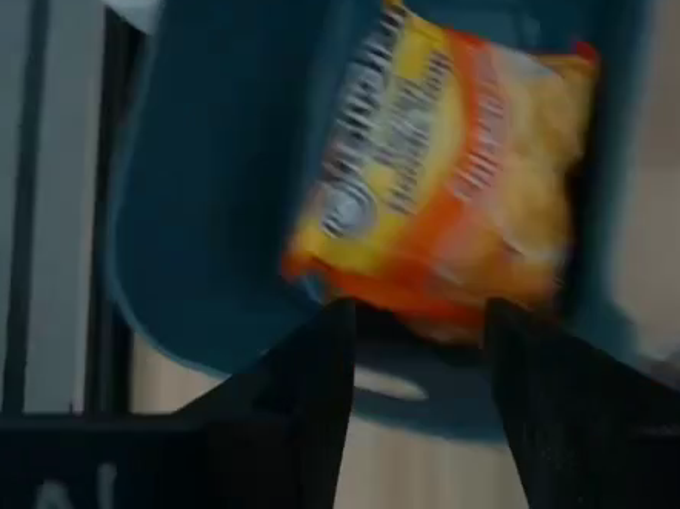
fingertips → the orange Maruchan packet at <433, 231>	85 mm
